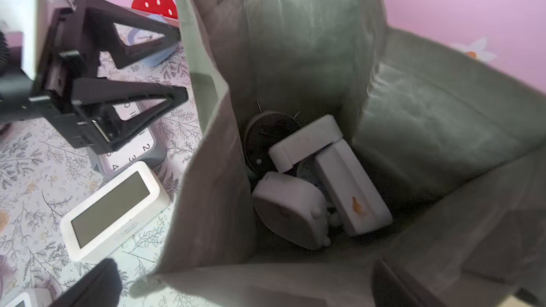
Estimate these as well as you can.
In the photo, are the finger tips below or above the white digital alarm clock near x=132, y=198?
Below.
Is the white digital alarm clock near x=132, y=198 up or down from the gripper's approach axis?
Down.
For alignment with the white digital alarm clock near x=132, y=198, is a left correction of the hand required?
Yes.
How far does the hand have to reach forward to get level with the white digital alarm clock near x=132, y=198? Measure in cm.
23.1 centimeters.
